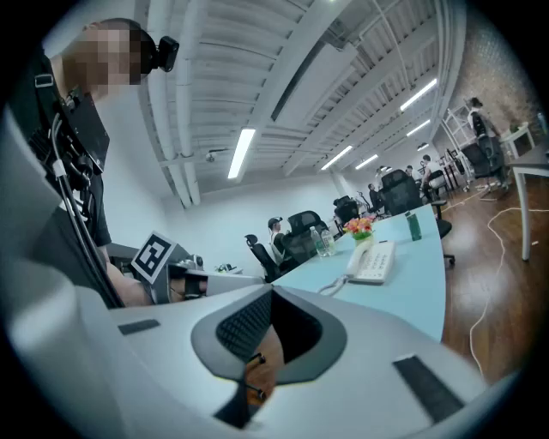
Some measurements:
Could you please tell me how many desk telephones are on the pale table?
One telephone.
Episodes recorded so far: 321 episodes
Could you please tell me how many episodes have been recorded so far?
So far, 321 episodes have been recorded.
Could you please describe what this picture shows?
This is a fisheye view of an office with a pale blue-green desk holding a telephone, flowers and bottles, several black chairs, a wooden floor, and a person with a blurred face wearing gear on the left.
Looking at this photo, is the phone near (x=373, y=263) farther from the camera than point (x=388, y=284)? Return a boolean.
True
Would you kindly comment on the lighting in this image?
The room is lit by bright white strip lights on the ceiling.
